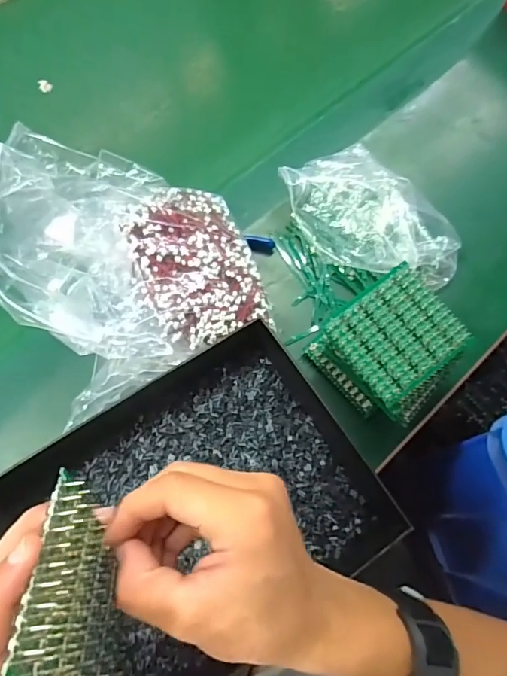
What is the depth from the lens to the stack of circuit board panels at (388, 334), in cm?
38.9
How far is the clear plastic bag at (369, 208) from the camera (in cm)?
46.1
